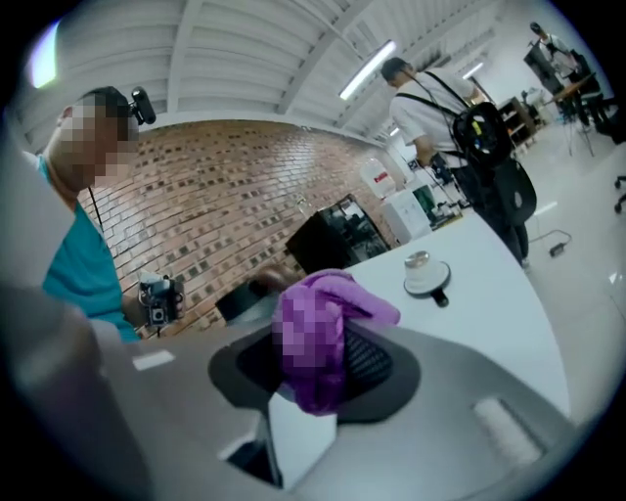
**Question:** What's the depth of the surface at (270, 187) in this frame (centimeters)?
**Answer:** About 108.1 centimeters

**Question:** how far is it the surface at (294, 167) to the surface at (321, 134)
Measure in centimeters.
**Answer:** About 130.0 centimeters

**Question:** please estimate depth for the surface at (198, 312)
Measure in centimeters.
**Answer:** About 55.3 centimeters

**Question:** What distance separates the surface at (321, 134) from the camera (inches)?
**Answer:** About 81.2 inches

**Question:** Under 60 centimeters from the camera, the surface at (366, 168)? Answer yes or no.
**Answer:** No

